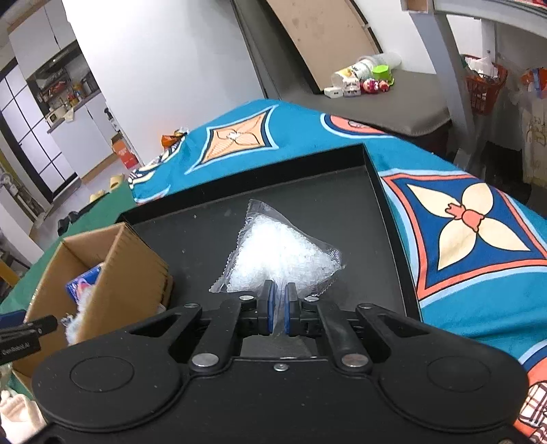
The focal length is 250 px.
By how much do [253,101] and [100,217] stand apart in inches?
18.41

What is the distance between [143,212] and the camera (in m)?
0.374

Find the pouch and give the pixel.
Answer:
(279, 254)

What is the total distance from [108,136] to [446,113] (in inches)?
104.27

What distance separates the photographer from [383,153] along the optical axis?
30.5cm

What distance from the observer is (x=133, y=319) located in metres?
0.188

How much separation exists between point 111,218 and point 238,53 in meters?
1.359

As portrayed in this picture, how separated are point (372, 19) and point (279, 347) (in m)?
0.941

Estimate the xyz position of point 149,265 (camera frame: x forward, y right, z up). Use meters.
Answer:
(0.225, -0.129, -0.040)

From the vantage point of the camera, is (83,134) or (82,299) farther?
(83,134)

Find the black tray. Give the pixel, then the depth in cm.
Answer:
(342, 191), 28.4 cm

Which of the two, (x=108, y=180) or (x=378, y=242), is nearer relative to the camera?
(x=378, y=242)

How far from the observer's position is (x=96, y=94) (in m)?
1.714

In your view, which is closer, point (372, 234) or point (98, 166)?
point (372, 234)

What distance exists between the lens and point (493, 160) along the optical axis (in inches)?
18.28

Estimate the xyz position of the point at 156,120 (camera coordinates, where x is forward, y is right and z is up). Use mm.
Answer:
(1297, -737, 618)

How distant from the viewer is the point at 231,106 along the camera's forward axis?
1483 mm

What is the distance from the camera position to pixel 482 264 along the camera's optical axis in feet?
0.578

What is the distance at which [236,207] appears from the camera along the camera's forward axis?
0.327 metres
